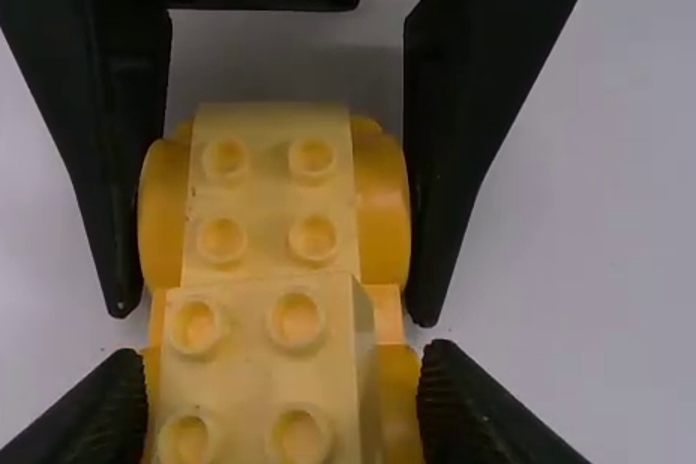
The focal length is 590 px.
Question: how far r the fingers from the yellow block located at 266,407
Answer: 7 mm

